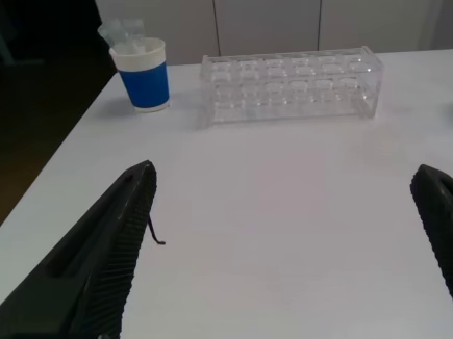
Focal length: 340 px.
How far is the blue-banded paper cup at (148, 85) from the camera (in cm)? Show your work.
True size ≈ 8.6 cm
Opposite edges: (139, 53), (155, 110)
Apparent size = √((155 - 139)² + (110 - 53)²) = 59 px
Distance from the camera = focal length · true size / apparent size = 340 · 8.6 / 59 = 49.6 cm
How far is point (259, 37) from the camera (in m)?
1.308
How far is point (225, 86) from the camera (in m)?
0.447
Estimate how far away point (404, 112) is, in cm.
47.5
